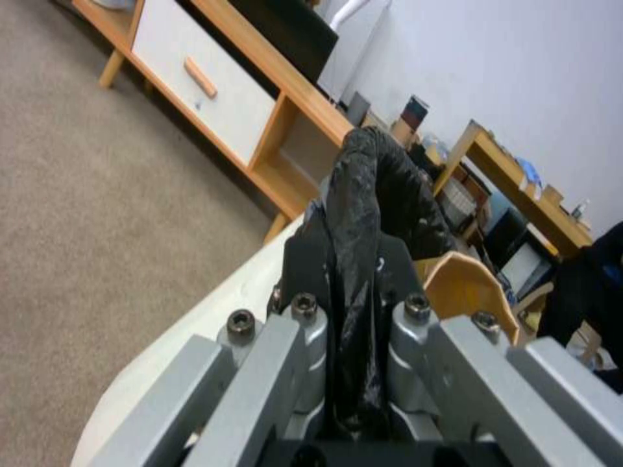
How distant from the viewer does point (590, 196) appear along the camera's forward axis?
11.200ft

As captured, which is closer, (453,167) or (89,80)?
(89,80)

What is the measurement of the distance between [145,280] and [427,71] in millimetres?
3615

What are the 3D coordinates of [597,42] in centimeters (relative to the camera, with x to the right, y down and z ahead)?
(273.7, -135.9, 305.8)

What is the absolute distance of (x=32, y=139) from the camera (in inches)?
30.00

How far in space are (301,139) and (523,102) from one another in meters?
3.218

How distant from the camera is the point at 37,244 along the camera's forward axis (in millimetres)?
621

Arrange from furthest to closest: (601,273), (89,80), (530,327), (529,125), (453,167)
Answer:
(529,125) > (453,167) > (530,327) > (601,273) > (89,80)

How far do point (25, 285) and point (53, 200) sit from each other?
0.194m

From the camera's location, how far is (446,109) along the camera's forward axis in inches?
142.94

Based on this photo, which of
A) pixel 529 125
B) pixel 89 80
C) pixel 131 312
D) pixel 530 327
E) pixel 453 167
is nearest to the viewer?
pixel 131 312

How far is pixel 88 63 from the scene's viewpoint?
109.5 centimetres

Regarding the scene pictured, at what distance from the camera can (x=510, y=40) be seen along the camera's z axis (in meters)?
3.250

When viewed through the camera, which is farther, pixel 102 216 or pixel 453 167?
pixel 453 167

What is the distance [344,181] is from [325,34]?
117.9 cm

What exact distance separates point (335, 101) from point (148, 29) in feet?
8.951

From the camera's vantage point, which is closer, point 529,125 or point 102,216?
point 102,216

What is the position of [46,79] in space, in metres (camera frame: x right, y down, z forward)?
(-0.776, -0.331, 0.917)

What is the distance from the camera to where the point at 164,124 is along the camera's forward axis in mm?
1168

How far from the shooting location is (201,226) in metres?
0.963

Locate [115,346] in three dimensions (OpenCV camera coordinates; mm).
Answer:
(-375, 166, 599)

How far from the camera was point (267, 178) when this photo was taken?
1.048 metres

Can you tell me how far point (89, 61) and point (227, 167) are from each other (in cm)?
53.7
